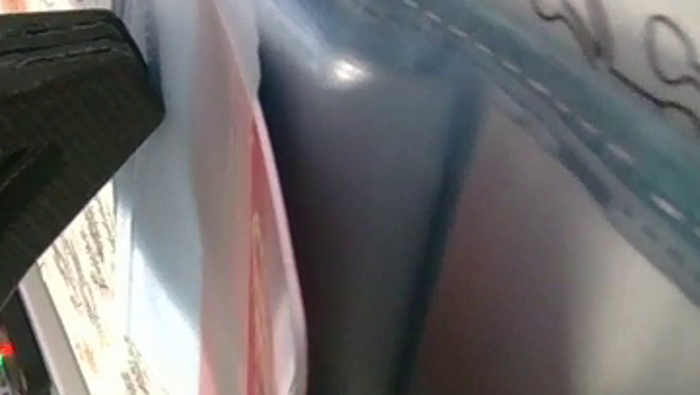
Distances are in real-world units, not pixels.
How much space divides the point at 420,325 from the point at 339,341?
0.63 inches

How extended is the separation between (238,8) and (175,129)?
0.124ft

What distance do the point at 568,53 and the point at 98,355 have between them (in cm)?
21.9

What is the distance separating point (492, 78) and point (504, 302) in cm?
1.9

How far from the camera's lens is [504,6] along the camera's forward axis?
0.07 m

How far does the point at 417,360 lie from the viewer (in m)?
0.08

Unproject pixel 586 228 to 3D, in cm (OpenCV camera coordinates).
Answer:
(1.7, 0.2, 6.1)

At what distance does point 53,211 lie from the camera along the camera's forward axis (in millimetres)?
120

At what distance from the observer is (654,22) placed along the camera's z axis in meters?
0.06

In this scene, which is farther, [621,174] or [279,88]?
[279,88]

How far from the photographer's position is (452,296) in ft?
0.25

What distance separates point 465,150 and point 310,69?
0.053 feet

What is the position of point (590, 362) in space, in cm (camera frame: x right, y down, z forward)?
(1.8, 1.2, 6.5)

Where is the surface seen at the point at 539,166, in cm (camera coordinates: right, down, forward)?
(1.4, -0.2, 6.3)

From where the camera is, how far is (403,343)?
8.5 cm

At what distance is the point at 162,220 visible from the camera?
139mm

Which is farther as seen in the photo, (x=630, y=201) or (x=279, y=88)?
(x=279, y=88)

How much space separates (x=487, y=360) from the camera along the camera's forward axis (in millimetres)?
75

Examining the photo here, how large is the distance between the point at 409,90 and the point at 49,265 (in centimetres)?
25.1

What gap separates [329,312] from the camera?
9.4 cm
